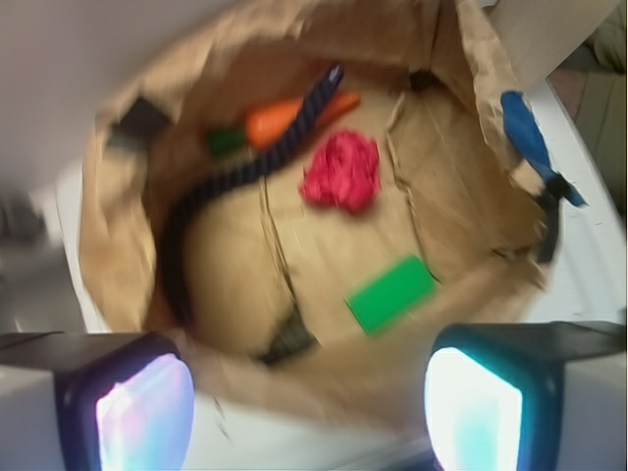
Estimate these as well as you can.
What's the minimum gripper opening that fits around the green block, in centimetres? 3.0
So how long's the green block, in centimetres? 6.2
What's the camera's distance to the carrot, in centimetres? 24.6
